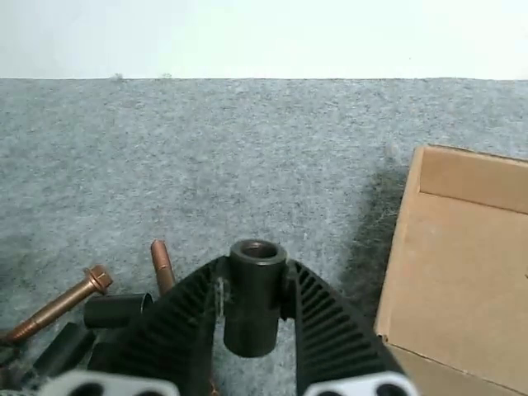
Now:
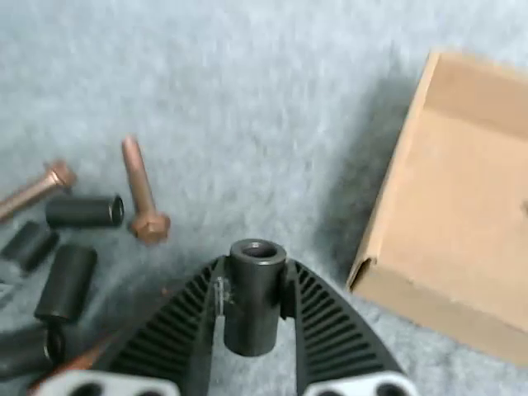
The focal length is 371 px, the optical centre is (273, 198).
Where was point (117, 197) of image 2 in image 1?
[147, 294]
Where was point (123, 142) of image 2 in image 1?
[152, 244]
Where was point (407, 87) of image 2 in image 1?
[402, 176]
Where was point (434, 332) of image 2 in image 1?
out of view
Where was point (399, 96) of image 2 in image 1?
[396, 185]
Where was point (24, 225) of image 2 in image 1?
[64, 326]
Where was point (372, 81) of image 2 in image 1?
[369, 174]
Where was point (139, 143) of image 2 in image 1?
[166, 243]
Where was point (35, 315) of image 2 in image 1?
out of view
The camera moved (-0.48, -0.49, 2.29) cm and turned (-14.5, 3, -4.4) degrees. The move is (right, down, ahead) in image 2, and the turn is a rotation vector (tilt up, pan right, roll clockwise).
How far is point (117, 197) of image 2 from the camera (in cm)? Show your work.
Same point in image 1: (147, 294)
Lens distortion: small
With the camera's turn undone = (147, 294) rotated by (14.5, -3, 4.4) degrees = (126, 189)
Shift in x = 126 - 117 = 9 px, too small to triangulate
Depth ≈ 19.6 cm
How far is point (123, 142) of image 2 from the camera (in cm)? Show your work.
Same point in image 1: (152, 244)
Lens distortion: small
With the camera's turn undone = (152, 244) rotated by (14.5, -3, 4.4) degrees = (130, 139)
Shift in x = 130 - 123 = 7 px, too small to triangulate
Depth ≈ 22.4 cm
